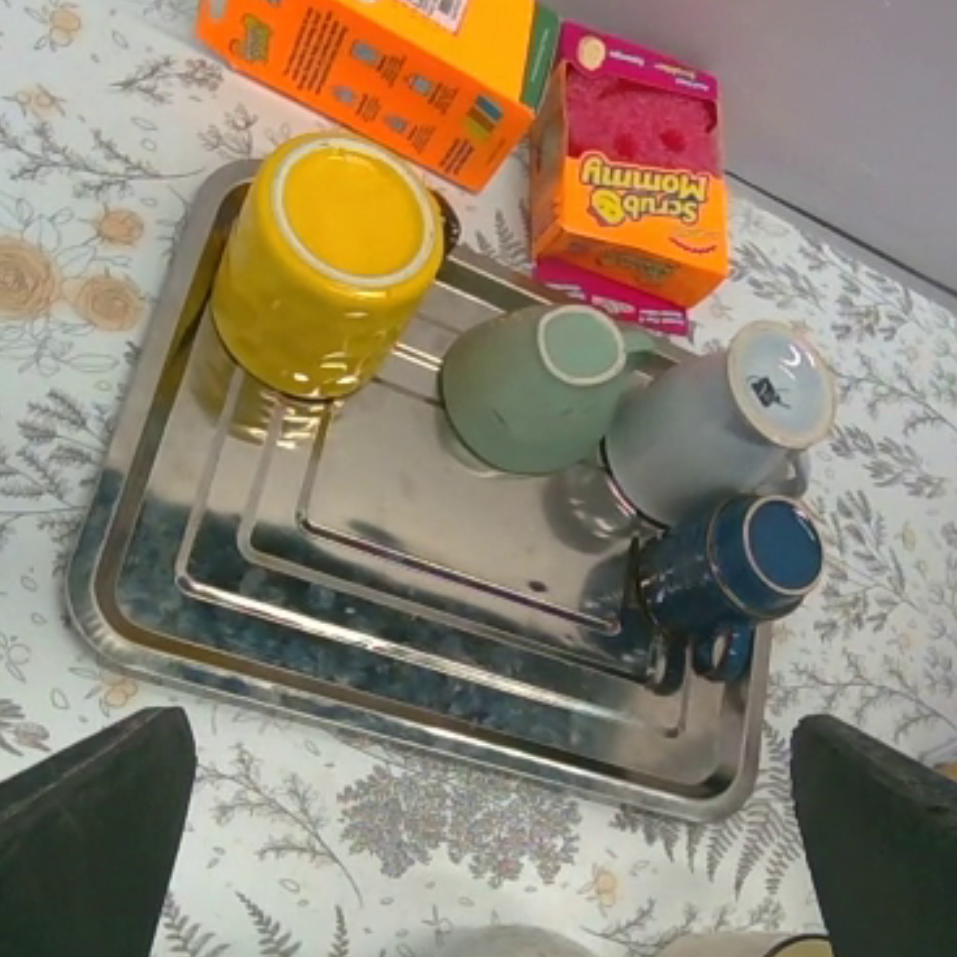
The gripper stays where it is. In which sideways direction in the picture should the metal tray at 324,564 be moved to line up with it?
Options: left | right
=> right
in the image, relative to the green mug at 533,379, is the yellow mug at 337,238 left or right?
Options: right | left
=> left
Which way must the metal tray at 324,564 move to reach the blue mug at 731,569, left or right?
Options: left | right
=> right
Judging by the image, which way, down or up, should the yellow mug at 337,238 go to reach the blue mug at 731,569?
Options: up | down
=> down
